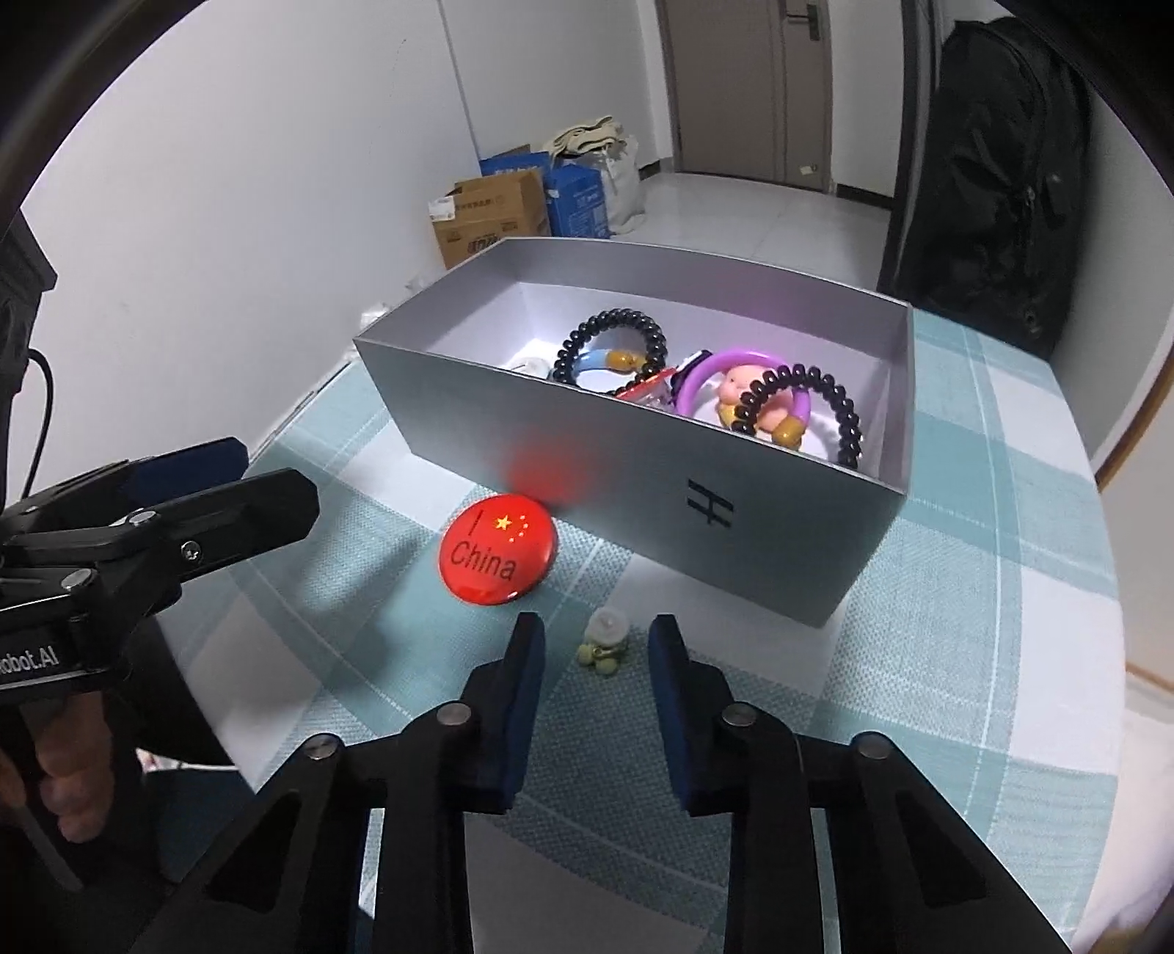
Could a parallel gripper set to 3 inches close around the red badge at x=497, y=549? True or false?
true
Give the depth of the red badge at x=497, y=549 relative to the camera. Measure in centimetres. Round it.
15 centimetres
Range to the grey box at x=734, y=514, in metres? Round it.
0.10 metres
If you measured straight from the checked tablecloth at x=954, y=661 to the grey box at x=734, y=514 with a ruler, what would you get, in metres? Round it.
0.09 metres
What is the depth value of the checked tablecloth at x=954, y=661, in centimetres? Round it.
10 centimetres
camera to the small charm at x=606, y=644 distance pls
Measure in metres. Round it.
0.12 metres
